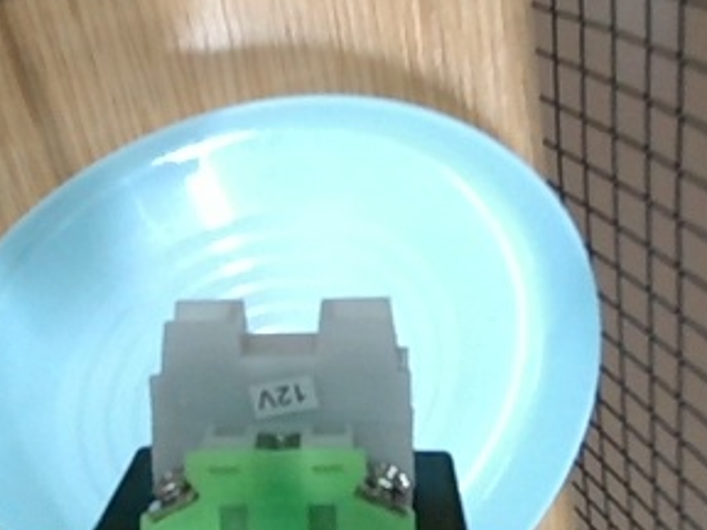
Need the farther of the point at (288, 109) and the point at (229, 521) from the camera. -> point at (288, 109)
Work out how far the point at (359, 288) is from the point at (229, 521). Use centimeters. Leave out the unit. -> 12.8
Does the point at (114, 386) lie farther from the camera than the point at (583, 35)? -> no
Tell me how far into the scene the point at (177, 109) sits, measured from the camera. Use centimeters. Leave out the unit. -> 21.9
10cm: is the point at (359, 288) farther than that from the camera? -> yes
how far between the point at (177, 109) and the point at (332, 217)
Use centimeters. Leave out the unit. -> 4.9
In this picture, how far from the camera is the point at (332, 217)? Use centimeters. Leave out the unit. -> 24.3
